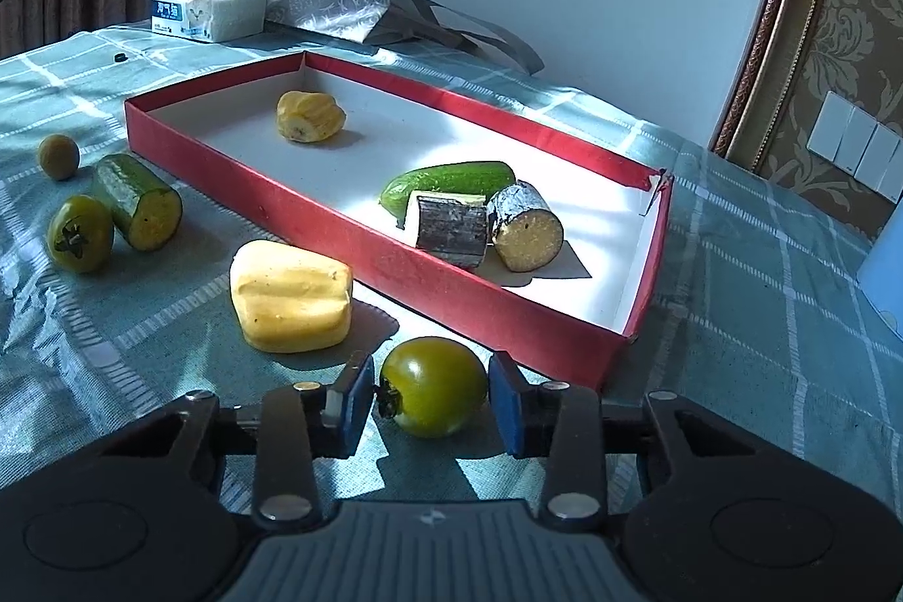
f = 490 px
Query: A vertical partition drawn in the image halfway between the cucumber and the yellow chunk splits the picture in two. Which part holds the cucumber: right or left?
Result: right
Query: To shift the view from the small brown fruit located at (58,157) toward the cucumber, should the camera pan left or right?
Result: right
Query: If the camera were centred on the green tomato located at (432,385) and should pan to centre the yellow chunk, which pan direction would be an error, left or right?
Result: right
Query: When a scanner sweeps this picture from top to bottom, does it reach the cucumber earlier than the green tomato located at (432,385)?
Result: yes
